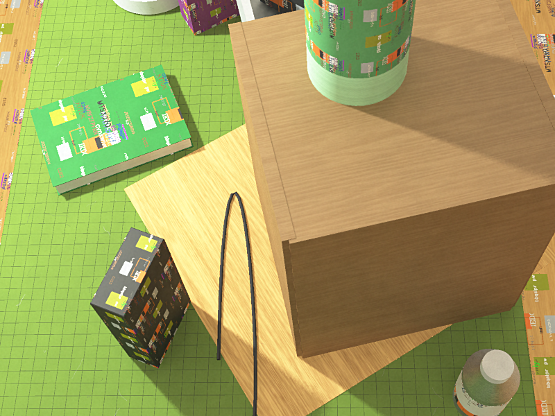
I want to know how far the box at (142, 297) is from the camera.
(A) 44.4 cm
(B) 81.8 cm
B

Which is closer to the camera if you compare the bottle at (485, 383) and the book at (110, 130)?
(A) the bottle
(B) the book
A

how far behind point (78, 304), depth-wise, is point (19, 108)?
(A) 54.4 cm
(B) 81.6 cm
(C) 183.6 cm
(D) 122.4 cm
D

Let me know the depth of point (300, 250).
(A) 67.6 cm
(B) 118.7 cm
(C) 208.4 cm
A

